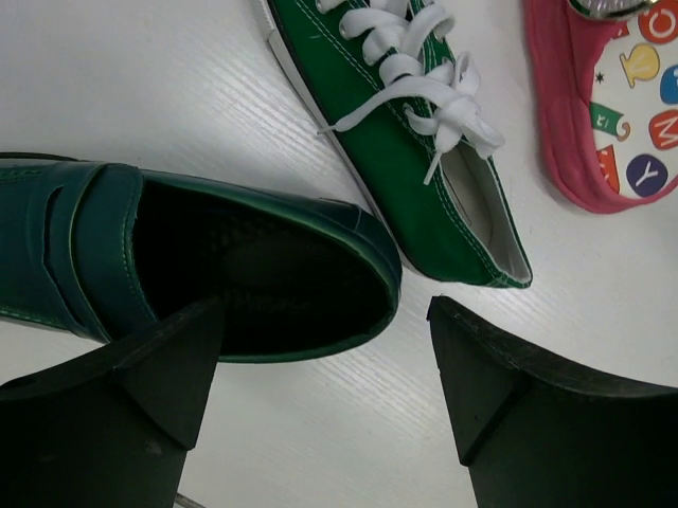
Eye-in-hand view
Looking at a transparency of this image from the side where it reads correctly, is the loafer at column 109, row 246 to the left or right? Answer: left
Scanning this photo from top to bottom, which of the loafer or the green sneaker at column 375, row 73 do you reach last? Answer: the loafer
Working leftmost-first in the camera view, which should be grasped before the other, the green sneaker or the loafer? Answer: the loafer
